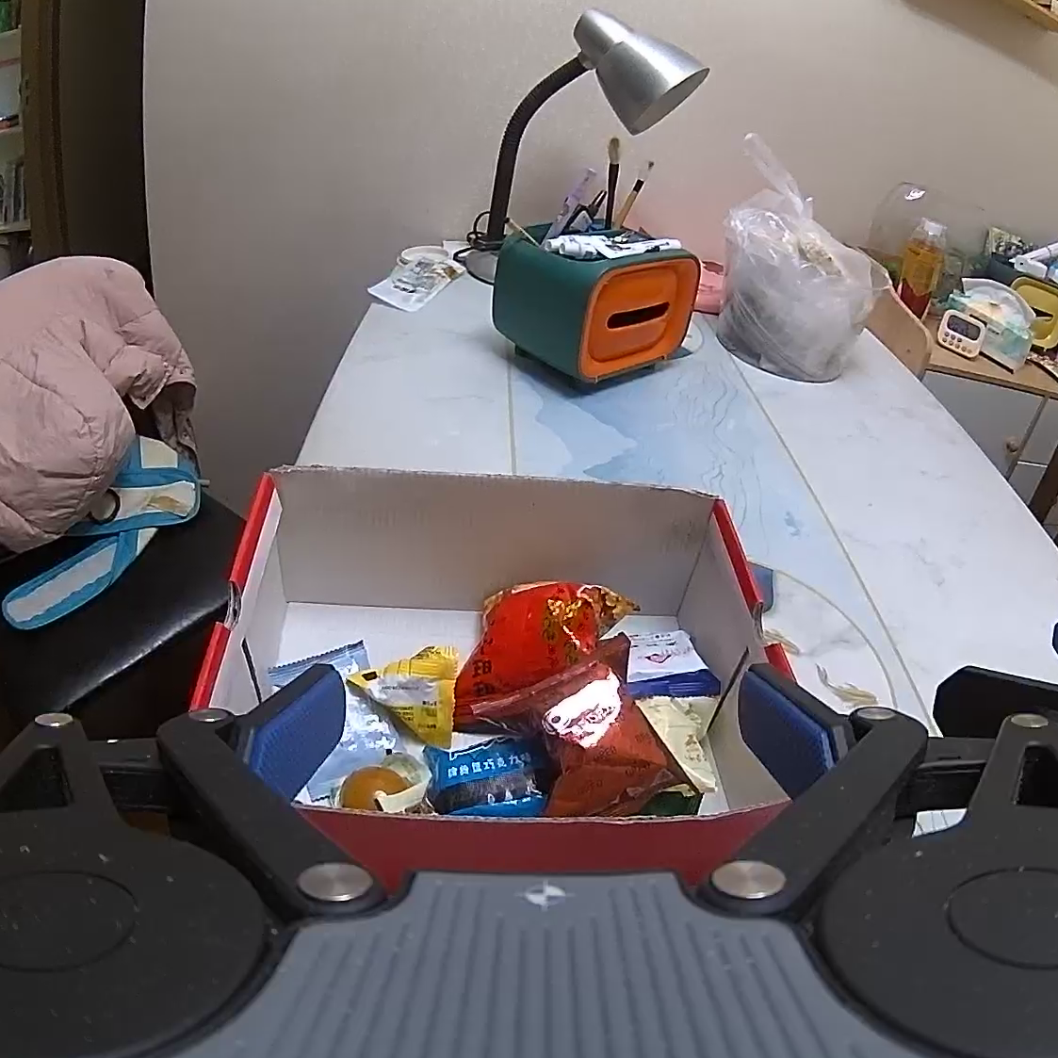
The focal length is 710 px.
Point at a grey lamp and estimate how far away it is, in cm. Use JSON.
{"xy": [635, 71], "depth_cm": 73.2}
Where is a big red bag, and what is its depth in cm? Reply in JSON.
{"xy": [541, 641], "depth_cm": 37.9}
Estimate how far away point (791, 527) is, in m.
0.599
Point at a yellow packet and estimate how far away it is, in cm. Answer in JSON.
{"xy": [418, 688], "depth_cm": 37.1}
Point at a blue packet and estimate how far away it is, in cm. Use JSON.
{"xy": [485, 773], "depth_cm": 33.6}
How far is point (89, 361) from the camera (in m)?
0.815
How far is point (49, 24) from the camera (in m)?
1.543
